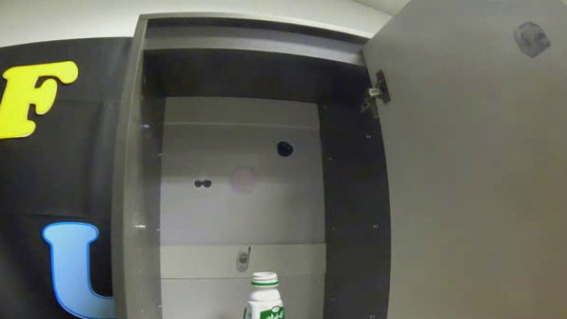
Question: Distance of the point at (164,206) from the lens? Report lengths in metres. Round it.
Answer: 0.59 metres

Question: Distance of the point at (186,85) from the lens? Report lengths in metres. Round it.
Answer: 0.61 metres

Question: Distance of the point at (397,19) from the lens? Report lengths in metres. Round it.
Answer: 0.41 metres

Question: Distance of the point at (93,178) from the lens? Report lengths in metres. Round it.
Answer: 0.70 metres

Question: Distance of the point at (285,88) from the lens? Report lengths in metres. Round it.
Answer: 0.67 metres

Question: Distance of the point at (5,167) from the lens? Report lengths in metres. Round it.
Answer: 0.60 metres

